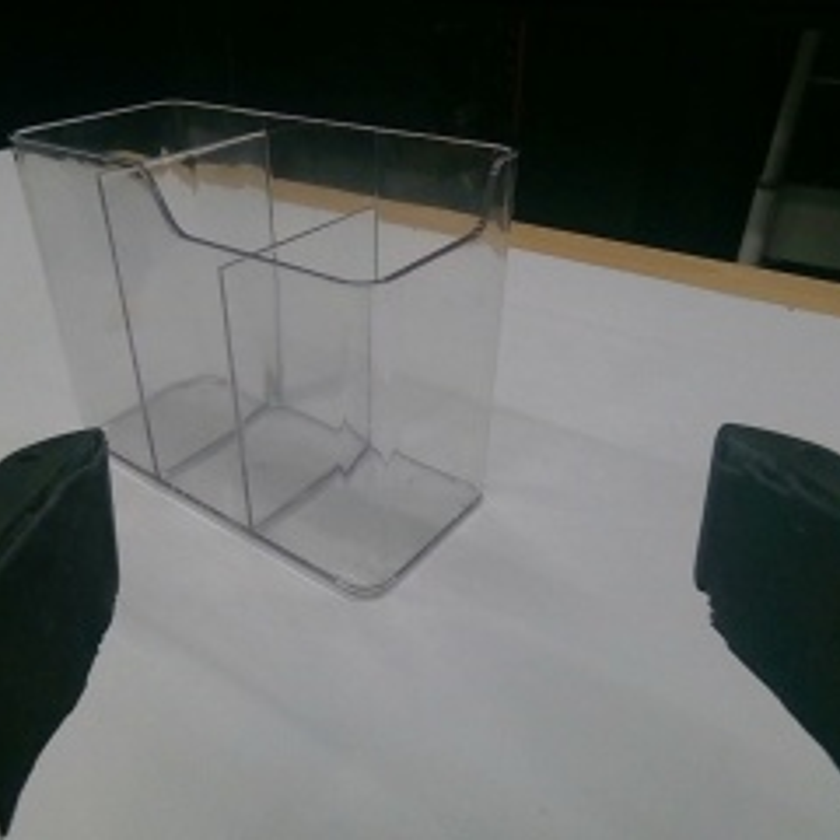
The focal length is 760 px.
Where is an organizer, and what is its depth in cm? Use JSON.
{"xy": [278, 334], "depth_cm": 16.7}
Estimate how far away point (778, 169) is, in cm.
143.4
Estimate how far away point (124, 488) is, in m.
0.236
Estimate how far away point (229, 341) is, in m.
0.172
